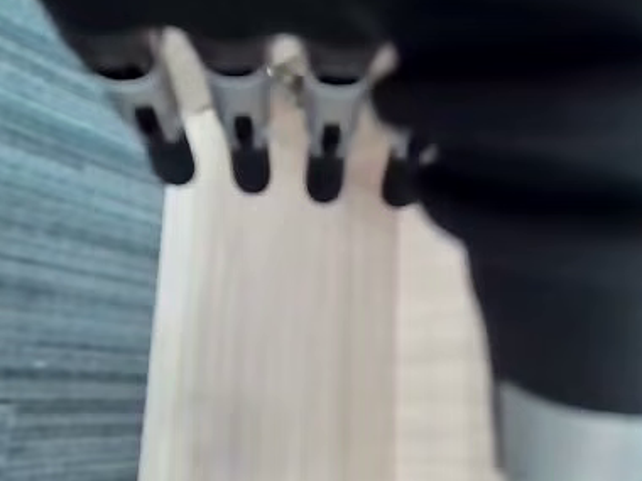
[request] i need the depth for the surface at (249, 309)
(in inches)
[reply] Estimated at 20.2 in.
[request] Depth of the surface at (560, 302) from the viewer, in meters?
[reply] Roughly 0.056 m.
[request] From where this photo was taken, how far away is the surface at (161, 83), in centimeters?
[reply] 12.7 cm from the camera.
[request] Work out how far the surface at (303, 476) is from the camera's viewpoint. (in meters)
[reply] It's roughly 0.529 m from the lens.
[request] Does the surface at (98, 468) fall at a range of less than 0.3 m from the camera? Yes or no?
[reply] no
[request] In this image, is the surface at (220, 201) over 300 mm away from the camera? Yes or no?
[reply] yes
